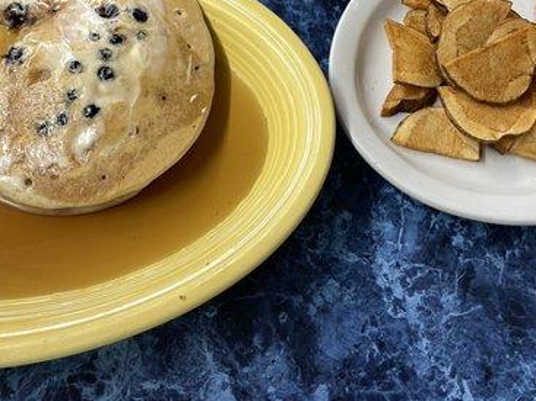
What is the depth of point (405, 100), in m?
0.322
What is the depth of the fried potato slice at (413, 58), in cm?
32.9
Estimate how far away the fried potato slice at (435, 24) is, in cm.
34.3
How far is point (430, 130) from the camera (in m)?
0.311
